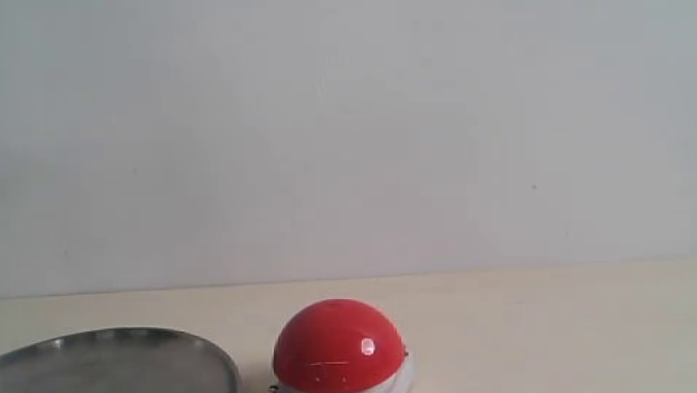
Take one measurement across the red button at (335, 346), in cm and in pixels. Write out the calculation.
Physical size ≈ 8.7 cm
Edges: (276, 346), (404, 346)
Size in the image = 404 - 276 = 128 px
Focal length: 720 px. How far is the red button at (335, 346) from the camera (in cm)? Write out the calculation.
Distance = focal length * physical size / size in the image = 720 * 8.7 / 128 = 48.9 cm
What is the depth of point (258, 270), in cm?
72.4
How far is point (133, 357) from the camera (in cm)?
59.5
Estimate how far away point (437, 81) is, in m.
0.617
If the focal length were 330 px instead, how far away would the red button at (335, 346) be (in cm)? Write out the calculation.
Distance = focal length * physical size / size in the image = 330 * 8.7 / 128 = 22.4 cm
